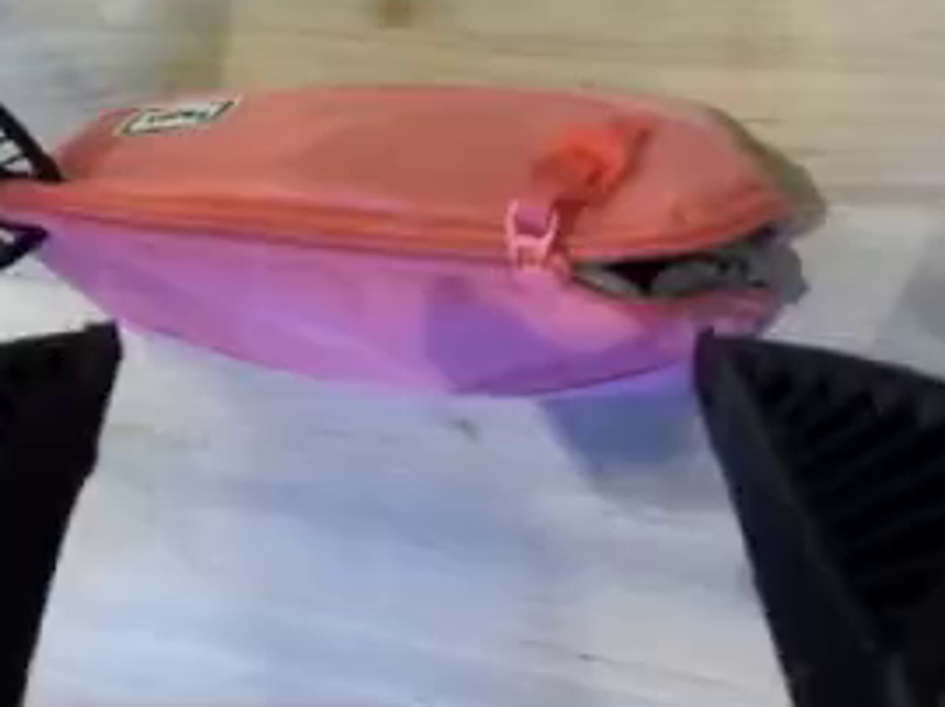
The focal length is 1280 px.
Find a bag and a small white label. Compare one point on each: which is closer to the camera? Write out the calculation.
Bag: pixel (428, 239), depth ≈ 30.0 cm
Small white label: pixel (187, 117), depth ≈ 37.4 cm
Depths: 30.0 < 37.4
Closer to the camera: bag
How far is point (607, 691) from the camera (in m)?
0.376
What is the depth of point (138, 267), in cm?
34.2
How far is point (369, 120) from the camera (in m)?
0.334
